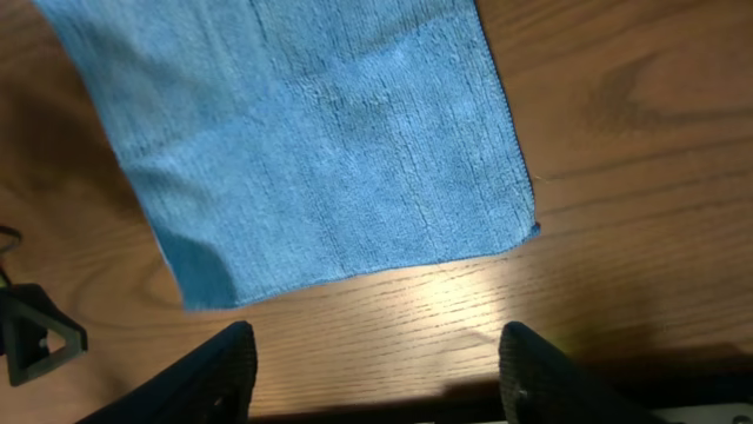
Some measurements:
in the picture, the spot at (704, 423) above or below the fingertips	below
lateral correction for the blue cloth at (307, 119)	left
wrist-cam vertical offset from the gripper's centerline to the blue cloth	up by 1.8 cm
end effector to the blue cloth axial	19.8 cm
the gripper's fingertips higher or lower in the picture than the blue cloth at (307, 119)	lower
